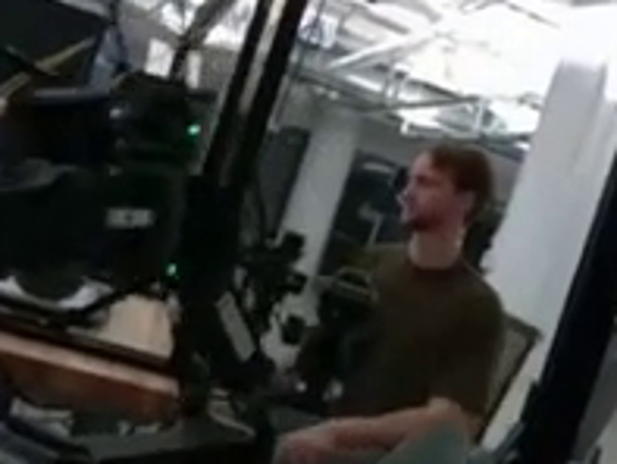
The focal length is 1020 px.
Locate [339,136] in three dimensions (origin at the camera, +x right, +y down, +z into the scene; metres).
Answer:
(0.175, -0.466, 5.095)

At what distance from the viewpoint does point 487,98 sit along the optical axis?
511.6cm

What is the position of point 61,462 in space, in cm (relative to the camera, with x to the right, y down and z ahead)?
(-16.7, 16.0, 73.2)

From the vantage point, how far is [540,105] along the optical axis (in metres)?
4.90

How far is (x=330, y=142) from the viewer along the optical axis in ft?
16.63

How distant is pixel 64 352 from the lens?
1.78 m

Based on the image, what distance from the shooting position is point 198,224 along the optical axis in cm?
77.2

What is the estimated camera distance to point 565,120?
4.74 meters

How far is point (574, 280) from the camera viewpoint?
30.36 inches

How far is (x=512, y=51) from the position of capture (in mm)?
5097

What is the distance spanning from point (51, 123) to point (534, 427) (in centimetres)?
40.9

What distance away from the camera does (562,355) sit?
0.76 m

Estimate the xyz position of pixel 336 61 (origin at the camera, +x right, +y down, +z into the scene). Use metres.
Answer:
(0.168, -0.869, 5.316)
